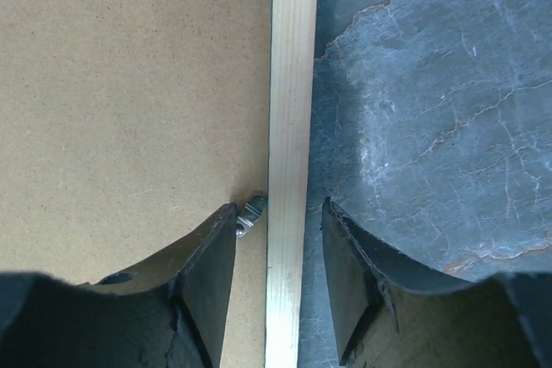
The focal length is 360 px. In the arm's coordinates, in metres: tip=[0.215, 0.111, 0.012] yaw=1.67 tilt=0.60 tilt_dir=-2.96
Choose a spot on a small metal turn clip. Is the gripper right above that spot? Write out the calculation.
Small metal turn clip: at (251, 212)
Where the gripper would land: (277, 208)
Error right in the picture ≈ -0.011 m
Error up in the picture ≈ -0.003 m
Picture right, in the arm's axes = (cos(yaw), sin(yaw)) = (cos(1.67), sin(1.67)) = (-0.099, 0.995)
Picture up, in the arm's axes = (-sin(yaw), cos(yaw)) = (-0.995, -0.099)
Move = error right * picture right + error up * picture up = -0.011 * (-0.099, 0.995) + (-0.003) * (-0.995, -0.099) = (0.004, -0.011) m
Goal = tip + move = (0.215, 0.111) + (0.004, -0.011) = (0.219, 0.100) m
Distance to move = sqrt(0.004^2 + (-0.011)^2) = 0.012 m
Lined up (within 0.02 m)? 0.012 < 0.02, so yes
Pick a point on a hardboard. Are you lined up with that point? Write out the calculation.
Hardboard: at (96, 92)
Where the gripper would land: (277, 208)
Error right in the picture ≈ -0.072 m
Error up in the picture ≈ 0.047 m
Picture right, in the arm's axes = (cos(yaw), sin(yaw)) = (cos(1.67), sin(1.67)) = (-0.099, 0.995)
Picture up, in the arm's axes = (-sin(yaw), cos(yaw)) = (-0.995, -0.099)
Move = error right * picture right + error up * picture up = -0.072 * (-0.099, 0.995) + 0.047 * (-0.995, -0.099) = (-0.040, -0.076) m
Goal = tip + move = (0.215, 0.111) + (-0.040, -0.076) = (0.175, 0.035) m
Distance to move = sqrt((-0.040)^2 + (-0.076)^2) = 0.086 m
Lined up (within 0.02 m)? 0.086 >= 0.02, so no
